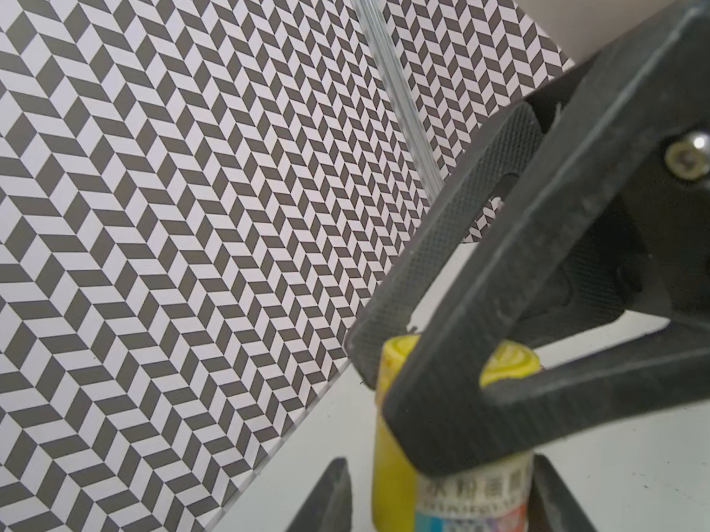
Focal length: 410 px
In camera coordinates, the paint jar located at (398,501) has a depth of 8 cm.
